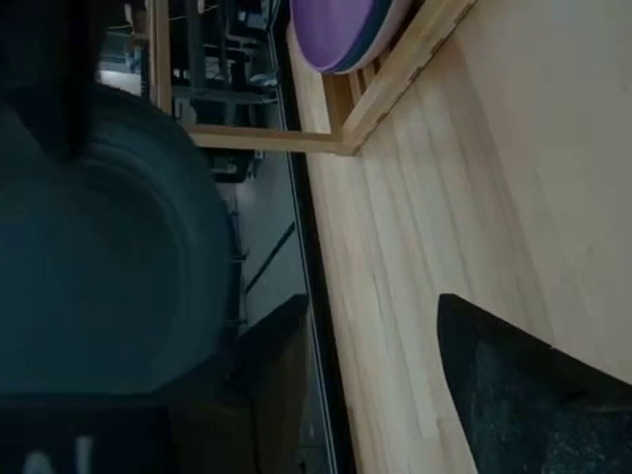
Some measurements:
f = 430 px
How do the point at (540, 389) and the point at (590, 269) compare, which is closer to the camera? Tell me briefly. -> The point at (540, 389), I think.
Between the point at (540, 263) and the point at (416, 38), how much farther out is the latter? Tell me briefly. -> Around 2.8 inches, I think.
Tell me how far into the scene the point at (315, 408) sits, measured from the camera. Tell me briefly. -> Somewhere near 17.8 inches.
I need to know if the point at (416, 400) is closer than 20 inches to the camera. Write 1 for yes and 0 for no. -> 1
What's the camera's distance to the point at (256, 364)? Answer in a sentence. -> I'd say 2.7 inches.
